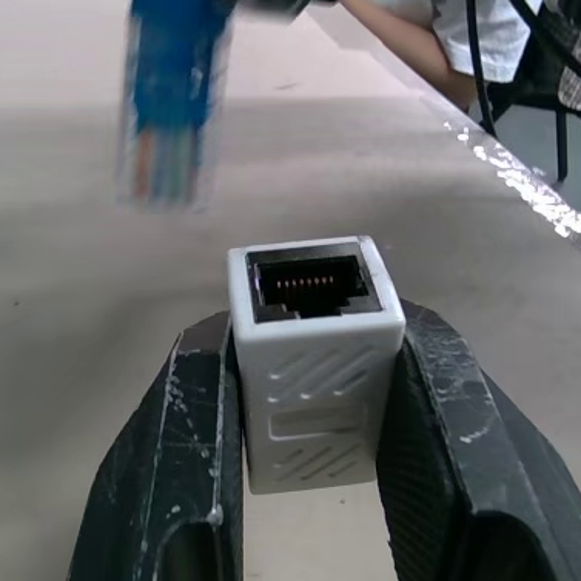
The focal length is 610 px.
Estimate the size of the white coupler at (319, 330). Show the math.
Actual size: about 3.7 cm
Opposite edges: (308, 240), (338, 485)
Size in pixels = sqrt((338 - 308)^2 + (485 - 240)^2) = 247 px
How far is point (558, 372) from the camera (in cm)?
18.9
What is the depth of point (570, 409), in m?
0.176
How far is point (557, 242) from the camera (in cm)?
25.7
